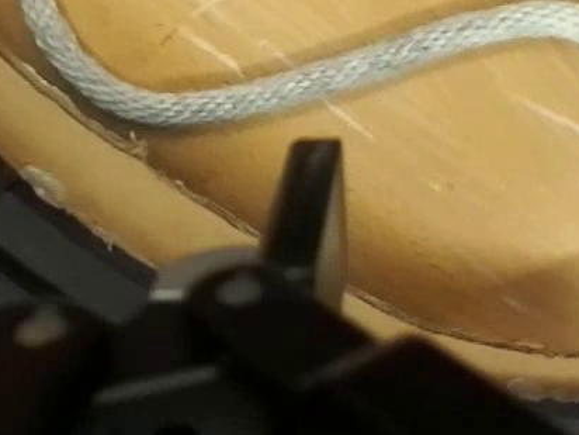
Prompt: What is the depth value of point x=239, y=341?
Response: 110 millimetres.

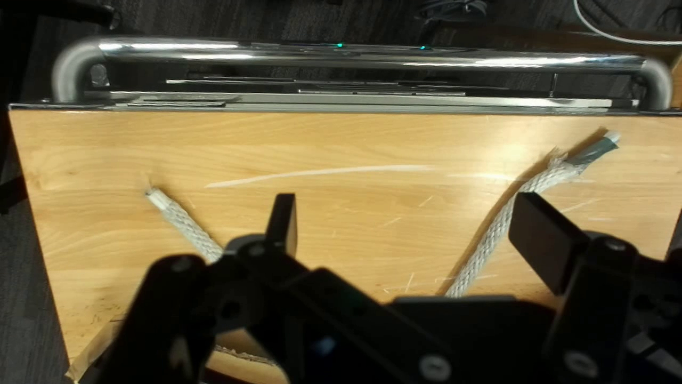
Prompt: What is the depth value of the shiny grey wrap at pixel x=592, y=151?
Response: 417 millimetres.

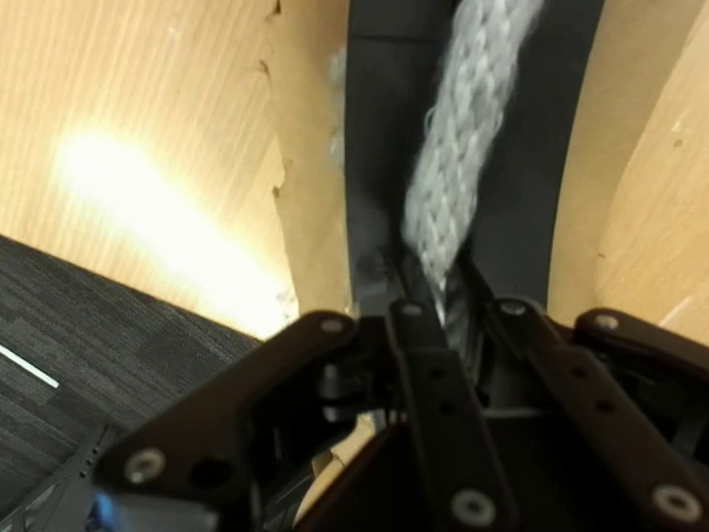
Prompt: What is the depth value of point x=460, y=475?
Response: 72 millimetres.

